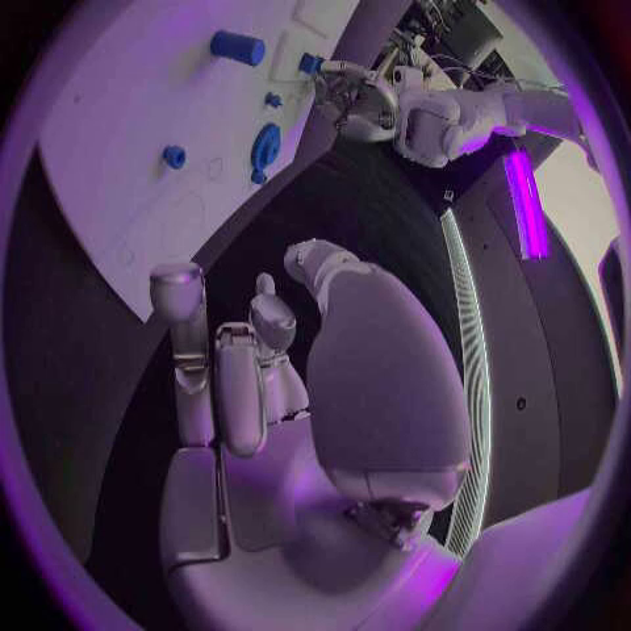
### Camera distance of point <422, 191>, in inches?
Around 73.7 in.

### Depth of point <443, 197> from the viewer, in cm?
About 183.2 cm.

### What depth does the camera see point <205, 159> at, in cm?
Close to 13.7 cm.

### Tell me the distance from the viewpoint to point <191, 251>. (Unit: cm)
I'd say 20.2 cm.

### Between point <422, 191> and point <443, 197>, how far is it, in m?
0.343 m or so.

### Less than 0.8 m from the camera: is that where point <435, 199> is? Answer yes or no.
no

